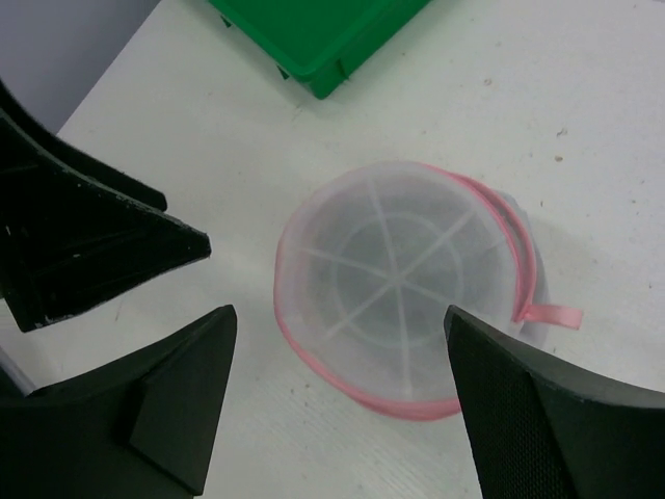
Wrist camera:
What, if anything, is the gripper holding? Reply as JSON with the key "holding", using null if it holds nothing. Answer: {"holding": null}
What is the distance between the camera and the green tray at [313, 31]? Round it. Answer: 48 centimeters
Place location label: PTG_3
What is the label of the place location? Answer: The place location label is PTG_3.
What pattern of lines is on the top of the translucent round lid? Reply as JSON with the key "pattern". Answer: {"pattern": "lines radiating from the centre like spokes"}
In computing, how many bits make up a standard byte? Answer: Eight bits
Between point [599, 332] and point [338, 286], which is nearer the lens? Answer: point [338, 286]
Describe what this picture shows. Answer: A translucent round lid with a pink rim and tab lies on a pale surface, with black gripper parts in the foreground and part of a green plastic tray at the top.
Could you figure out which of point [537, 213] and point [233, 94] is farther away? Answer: point [233, 94]
